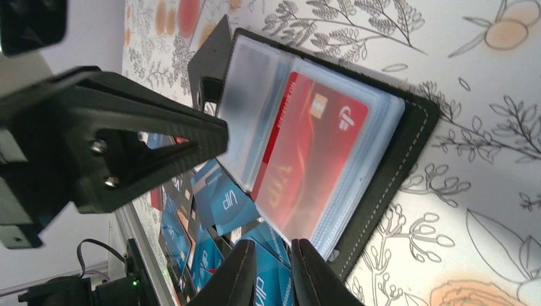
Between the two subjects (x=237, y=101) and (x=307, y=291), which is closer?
(x=307, y=291)

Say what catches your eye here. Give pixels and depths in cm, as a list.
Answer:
- card holder [411, 140]: 11.0 cm

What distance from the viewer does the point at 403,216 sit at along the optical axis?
4.61 inches

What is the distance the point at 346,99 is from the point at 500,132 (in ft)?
0.187

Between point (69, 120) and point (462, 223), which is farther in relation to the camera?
point (69, 120)

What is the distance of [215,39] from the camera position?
0.770ft

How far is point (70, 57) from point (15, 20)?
483mm

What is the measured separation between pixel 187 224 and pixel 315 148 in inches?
8.45

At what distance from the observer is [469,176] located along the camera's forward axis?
0.321ft

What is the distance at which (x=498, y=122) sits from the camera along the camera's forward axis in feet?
0.298

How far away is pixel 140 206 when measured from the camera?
0.466 meters

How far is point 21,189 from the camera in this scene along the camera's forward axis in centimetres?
11.5

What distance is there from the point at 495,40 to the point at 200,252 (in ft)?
0.883

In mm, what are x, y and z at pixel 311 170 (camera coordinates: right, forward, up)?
(20, 141, -8)

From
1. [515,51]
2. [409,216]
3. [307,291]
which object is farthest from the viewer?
[409,216]

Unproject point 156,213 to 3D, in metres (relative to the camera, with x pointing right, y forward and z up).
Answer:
(-0.166, 0.394, -0.084)

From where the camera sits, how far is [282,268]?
0.174m

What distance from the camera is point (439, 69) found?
0.104 m
